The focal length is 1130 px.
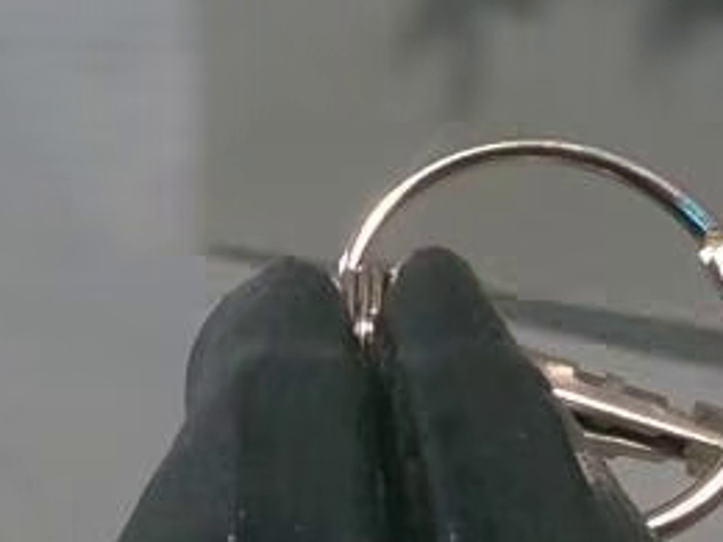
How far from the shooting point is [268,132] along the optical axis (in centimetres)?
36.4

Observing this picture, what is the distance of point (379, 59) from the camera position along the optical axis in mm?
328

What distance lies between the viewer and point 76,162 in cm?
42.3

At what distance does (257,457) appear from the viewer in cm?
6.7

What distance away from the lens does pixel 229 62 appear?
1.193 ft

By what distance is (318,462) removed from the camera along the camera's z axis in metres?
0.068

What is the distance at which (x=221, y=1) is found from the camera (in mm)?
357

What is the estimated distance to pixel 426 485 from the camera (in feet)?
0.225

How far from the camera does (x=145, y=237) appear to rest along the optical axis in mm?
414

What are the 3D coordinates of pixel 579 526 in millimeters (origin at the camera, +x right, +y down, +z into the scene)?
(12, 15, 66)
